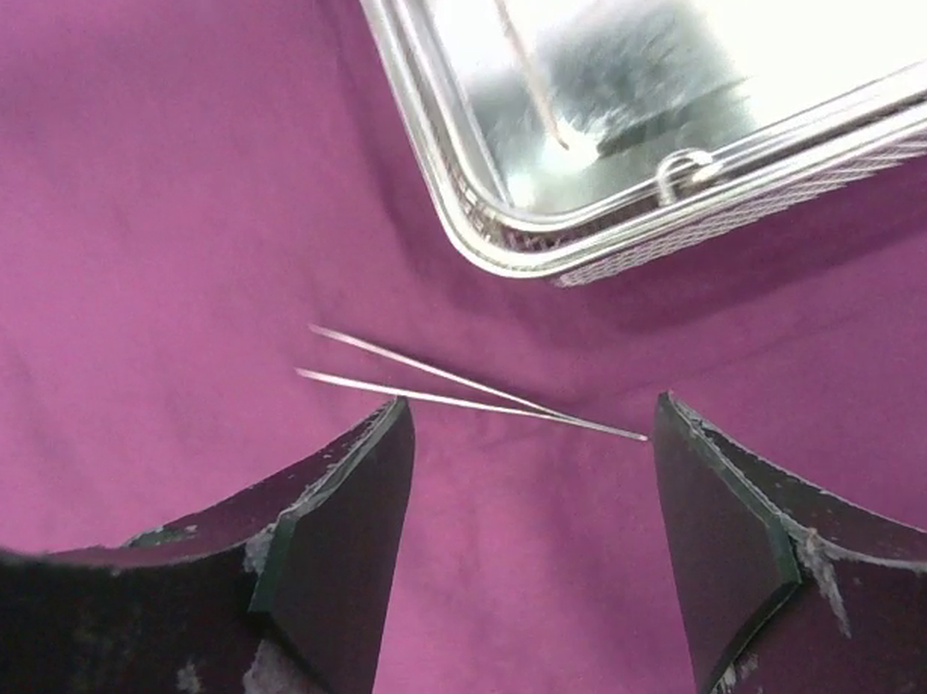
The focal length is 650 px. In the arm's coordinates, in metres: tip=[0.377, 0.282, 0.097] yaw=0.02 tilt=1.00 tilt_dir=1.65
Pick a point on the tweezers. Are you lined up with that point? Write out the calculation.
Tweezers: pixel (530, 409)
Spot straight below the gripper: (556, 412)
Error right in the picture ≈ -0.009 m
Error up in the picture ≈ 0.001 m
Picture right, in the arm's axes = (cos(yaw), sin(yaw)) = (cos(0.02), sin(0.02)) = (1.000, 0.020)
Picture up, in the arm's axes = (-sin(yaw), cos(yaw)) = (-0.020, 1.000)
Move = error right × picture right + error up × picture up = -0.009 × (1.000, 0.020) + 0.001 × (-0.020, 1.000) = (-0.009, 0.001) m
New position = tip + move = (0.377, 0.282) + (-0.009, 0.001) = (0.368, 0.283) m
Length of the move = √((-0.009)² + 0.001²) = 0.009 m
Lined up (within 0.02 m)? 0.009 < 0.02, so yes
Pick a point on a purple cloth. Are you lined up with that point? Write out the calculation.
Purple cloth: pixel (166, 205)
Spot straight below the gripper: (556, 412)
Error right in the picture ≈ -0.157 m
Error up in the picture ≈ 0.083 m
Picture right, in the arm's axes = (cos(yaw), sin(yaw)) = (cos(0.02), sin(0.02)) = (1.000, 0.020)
Picture up, in the arm's axes = (-sin(yaw), cos(yaw)) = (-0.020, 1.000)
Move = error right × picture right + error up × picture up = -0.157 × (1.000, 0.020) + 0.083 × (-0.020, 1.000) = (-0.159, 0.080) m
New position = tip + move = (0.377, 0.282) + (-0.159, 0.080) = (0.218, 0.362) m
Length of the move = √((-0.159)² + 0.080²) = 0.178 m
Lined up (within 0.02 m)? 0.178 ≥ 0.02, so no
